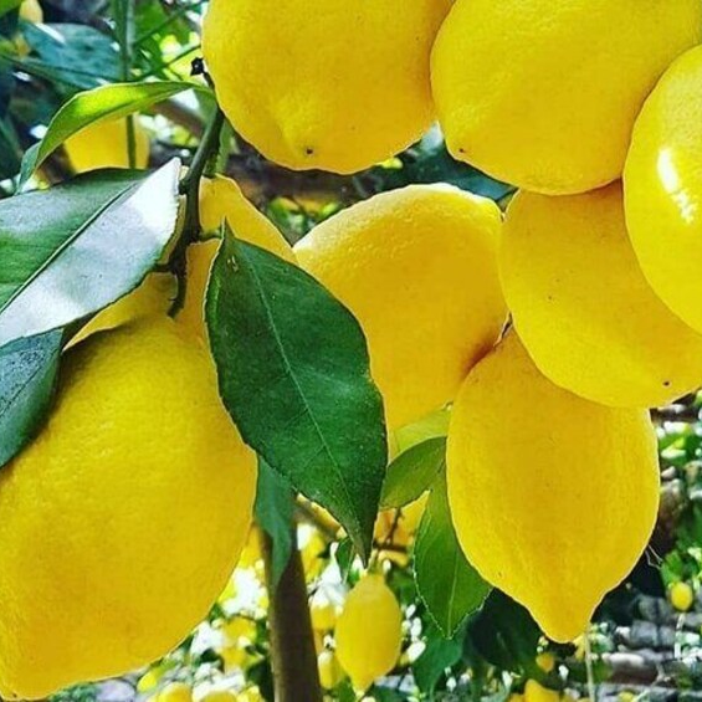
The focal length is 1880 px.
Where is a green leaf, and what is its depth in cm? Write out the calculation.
Pixel: (300, 382)
Opposite edges: (227, 230), (369, 551)
Apparent size = √((369 − 227)² + (551 − 230)²) = 351 px
Real size ≈ 9.6 cm
Depth = focal length × real size / apparent size = 1880 × 9.6 / 351 = 51.4 cm
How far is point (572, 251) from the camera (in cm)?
51.5
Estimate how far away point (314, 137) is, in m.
0.525
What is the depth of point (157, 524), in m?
0.493
